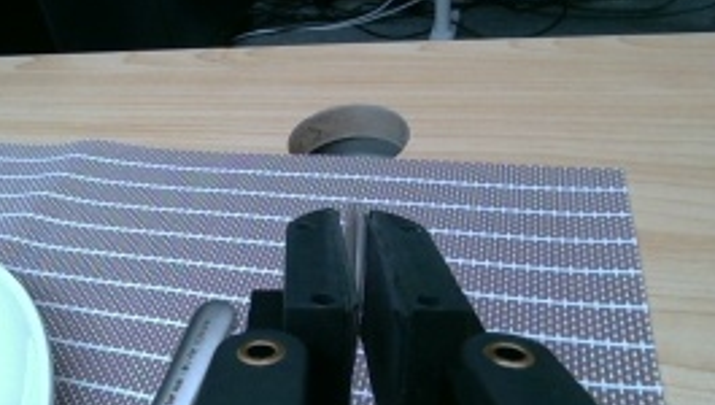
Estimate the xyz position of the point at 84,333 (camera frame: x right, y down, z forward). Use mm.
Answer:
(-86, 41, 175)

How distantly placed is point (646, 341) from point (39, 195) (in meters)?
0.225

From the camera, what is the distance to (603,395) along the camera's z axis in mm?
147

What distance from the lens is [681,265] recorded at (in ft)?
0.579

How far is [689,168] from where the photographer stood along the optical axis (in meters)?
0.209

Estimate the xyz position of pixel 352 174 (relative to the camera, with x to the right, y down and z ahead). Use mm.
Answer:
(-3, -11, 224)

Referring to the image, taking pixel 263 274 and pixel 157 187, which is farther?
pixel 157 187

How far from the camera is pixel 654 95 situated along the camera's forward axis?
24.5 centimetres

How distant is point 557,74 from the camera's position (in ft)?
0.868

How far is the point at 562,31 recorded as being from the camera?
1594 mm

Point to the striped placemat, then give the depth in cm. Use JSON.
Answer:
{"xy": [484, 233], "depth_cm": 19.3}

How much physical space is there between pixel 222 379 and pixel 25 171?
9.21 inches

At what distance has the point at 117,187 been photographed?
0.233 m

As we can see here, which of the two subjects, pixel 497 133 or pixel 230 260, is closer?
pixel 230 260

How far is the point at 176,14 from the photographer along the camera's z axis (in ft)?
4.561

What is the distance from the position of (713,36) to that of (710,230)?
130 mm

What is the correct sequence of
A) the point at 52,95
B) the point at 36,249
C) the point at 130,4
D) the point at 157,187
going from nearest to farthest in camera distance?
the point at 36,249
the point at 157,187
the point at 52,95
the point at 130,4

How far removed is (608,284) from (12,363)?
169 mm

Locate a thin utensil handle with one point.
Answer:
(352, 233)
